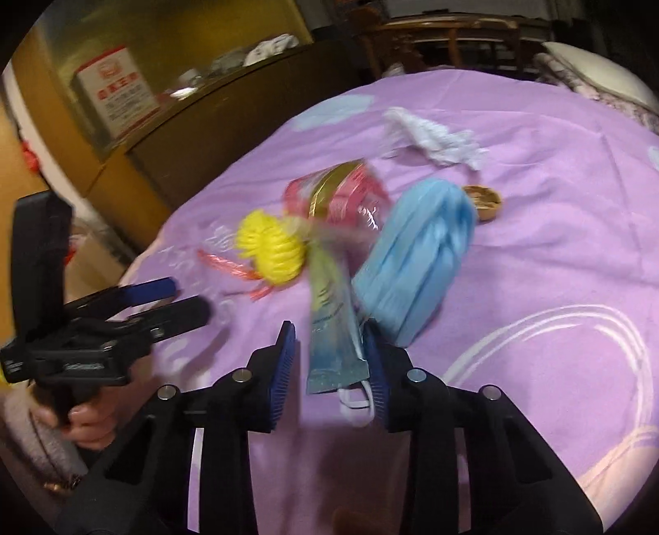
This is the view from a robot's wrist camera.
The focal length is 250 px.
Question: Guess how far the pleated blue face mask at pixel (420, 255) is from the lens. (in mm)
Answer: 92

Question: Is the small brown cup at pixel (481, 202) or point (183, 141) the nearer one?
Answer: small brown cup at pixel (481, 202)

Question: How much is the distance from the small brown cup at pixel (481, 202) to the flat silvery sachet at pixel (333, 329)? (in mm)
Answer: 126

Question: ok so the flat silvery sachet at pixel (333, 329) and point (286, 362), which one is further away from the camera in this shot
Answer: flat silvery sachet at pixel (333, 329)

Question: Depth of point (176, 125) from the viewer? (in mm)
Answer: 351

